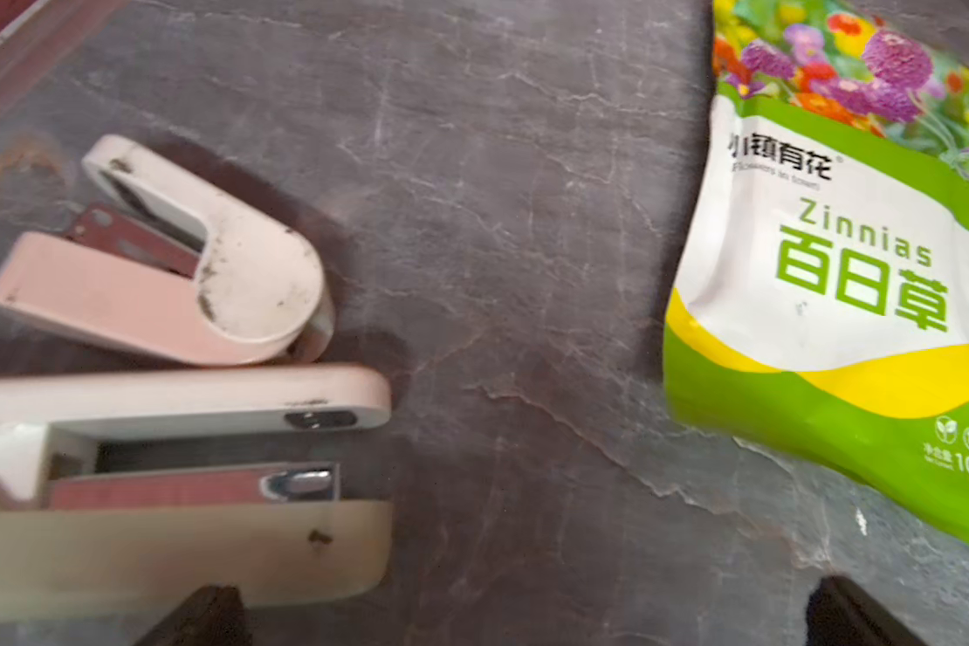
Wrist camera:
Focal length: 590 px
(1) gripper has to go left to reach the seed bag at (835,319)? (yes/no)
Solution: no
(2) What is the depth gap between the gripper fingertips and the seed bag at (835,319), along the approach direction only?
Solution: I'd say 89 millimeters.
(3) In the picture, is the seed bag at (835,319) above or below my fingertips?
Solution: The seed bag at (835,319) appears above the fingertips in the picture.
